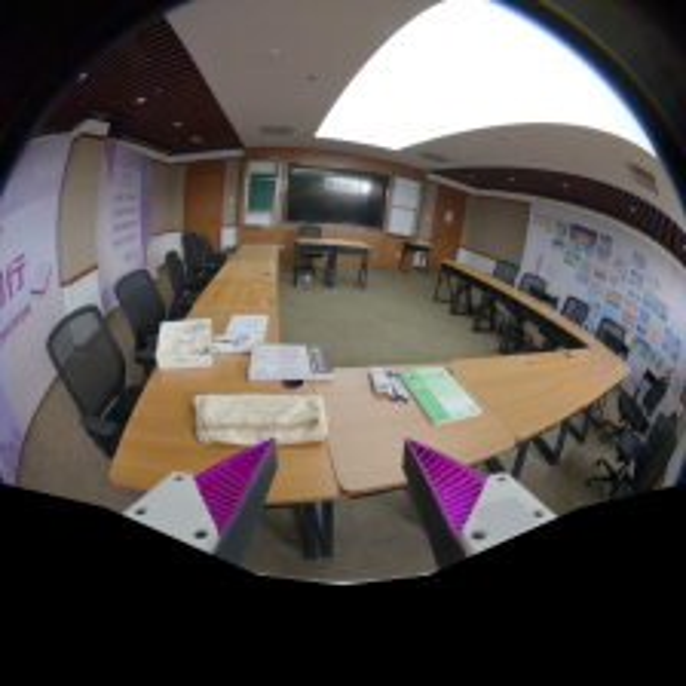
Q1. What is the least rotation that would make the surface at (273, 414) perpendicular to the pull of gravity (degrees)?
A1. approx. 6°

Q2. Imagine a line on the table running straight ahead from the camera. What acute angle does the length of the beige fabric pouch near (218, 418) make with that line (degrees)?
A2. approx. 75°

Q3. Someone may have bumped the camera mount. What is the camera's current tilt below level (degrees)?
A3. approx. 28°

